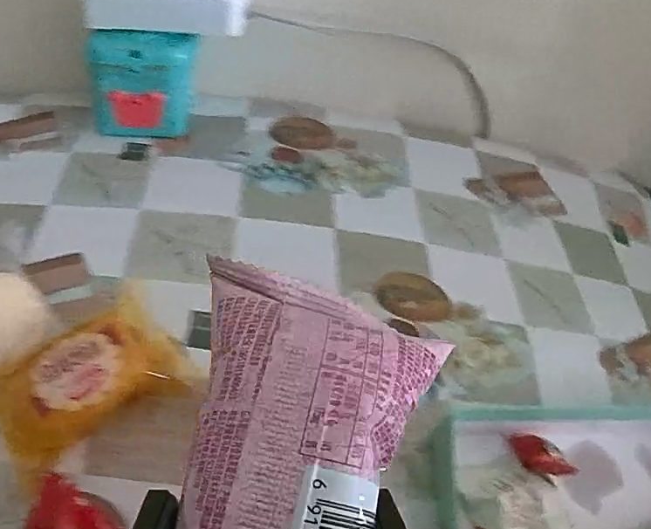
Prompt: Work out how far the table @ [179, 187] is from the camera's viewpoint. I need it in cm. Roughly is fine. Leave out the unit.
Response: 37

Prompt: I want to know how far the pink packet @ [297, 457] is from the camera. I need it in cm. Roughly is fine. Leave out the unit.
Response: 10

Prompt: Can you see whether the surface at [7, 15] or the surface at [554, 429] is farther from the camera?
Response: surface at [7, 15]

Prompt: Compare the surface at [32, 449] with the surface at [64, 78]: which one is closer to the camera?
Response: surface at [32, 449]

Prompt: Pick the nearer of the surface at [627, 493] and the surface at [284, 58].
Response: surface at [627, 493]

